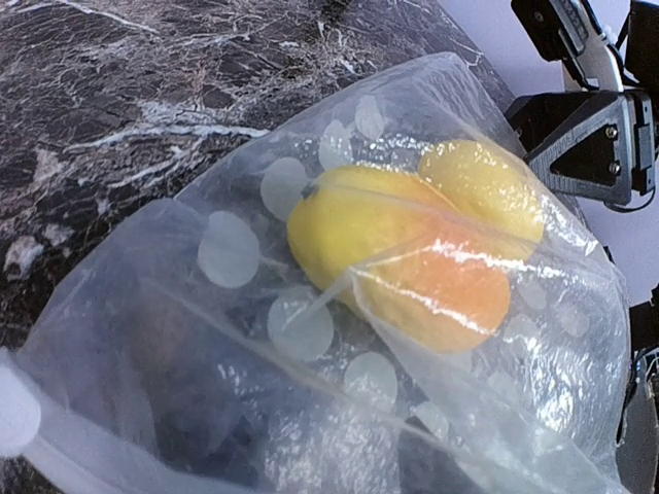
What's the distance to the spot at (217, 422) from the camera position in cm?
10.7 centimeters.
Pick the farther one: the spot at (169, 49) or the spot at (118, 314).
The spot at (169, 49).
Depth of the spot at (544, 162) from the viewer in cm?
15.4 centimeters.
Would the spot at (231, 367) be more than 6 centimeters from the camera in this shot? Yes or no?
Yes.
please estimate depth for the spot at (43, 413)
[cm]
7.7 centimeters.
